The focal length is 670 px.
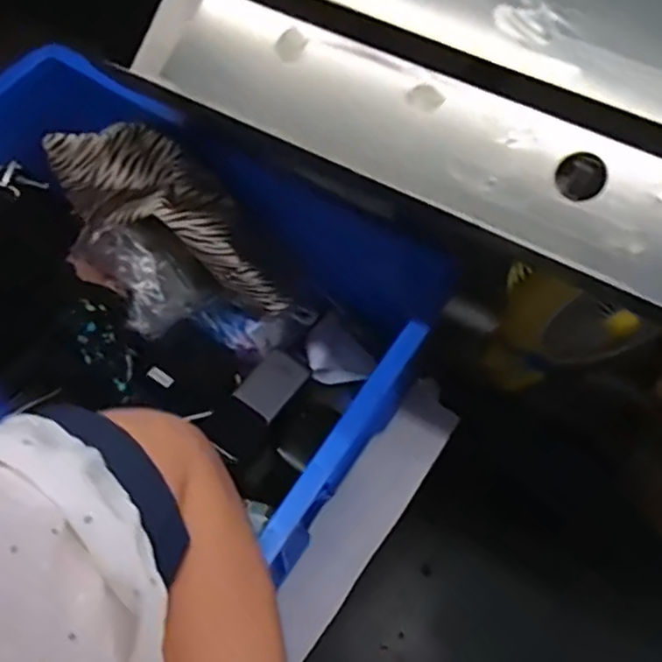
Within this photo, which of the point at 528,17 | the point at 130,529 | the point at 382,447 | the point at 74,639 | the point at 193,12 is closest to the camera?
the point at 74,639

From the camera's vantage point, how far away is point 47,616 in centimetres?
20.9

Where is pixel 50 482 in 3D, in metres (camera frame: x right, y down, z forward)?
(-0.097, 0.052, 0.232)

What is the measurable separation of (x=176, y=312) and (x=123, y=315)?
5.4 centimetres

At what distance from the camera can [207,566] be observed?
11.68 inches

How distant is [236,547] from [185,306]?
15.41 inches

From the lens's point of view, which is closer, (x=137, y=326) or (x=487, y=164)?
(x=487, y=164)

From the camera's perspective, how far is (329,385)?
718 mm

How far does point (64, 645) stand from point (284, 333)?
0.499 meters

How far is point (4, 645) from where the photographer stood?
188 mm

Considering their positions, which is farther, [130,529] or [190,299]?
[190,299]

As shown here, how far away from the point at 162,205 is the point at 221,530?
378 millimetres

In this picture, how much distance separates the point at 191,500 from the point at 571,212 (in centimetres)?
37.7

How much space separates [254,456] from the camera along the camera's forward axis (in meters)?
0.659

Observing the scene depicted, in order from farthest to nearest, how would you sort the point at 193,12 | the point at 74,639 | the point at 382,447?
the point at 382,447 → the point at 193,12 → the point at 74,639

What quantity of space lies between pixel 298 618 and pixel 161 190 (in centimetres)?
42.3

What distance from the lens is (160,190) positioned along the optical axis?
62.9 cm

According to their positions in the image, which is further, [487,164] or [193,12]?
[193,12]

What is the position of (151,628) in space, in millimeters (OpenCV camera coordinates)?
(-68, 113, 254)

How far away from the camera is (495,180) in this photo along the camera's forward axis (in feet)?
1.770

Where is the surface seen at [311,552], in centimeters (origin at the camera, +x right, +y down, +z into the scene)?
(-1.9, 21.7, 65.5)

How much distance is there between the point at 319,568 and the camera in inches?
25.67

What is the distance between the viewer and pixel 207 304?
0.685m
